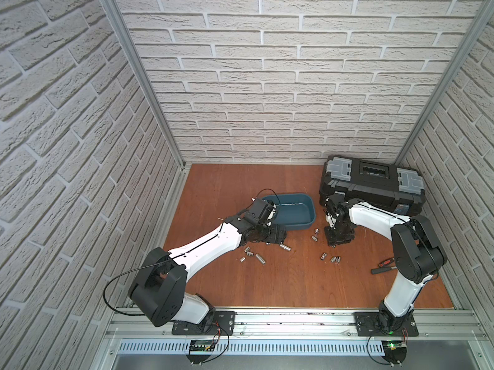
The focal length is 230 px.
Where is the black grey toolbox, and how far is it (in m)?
(393, 185), 0.912 m
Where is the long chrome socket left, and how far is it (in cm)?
(259, 257), 89.5 cm
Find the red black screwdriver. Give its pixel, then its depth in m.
(385, 266), 0.876 m
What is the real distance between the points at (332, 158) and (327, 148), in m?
0.195
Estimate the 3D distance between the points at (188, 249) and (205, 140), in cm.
79.1
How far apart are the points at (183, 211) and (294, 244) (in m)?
0.529
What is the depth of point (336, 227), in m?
0.810
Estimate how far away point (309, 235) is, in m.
0.967
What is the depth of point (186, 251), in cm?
47.9
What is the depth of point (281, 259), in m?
0.902
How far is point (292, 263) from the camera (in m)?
0.894
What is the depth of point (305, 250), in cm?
92.4
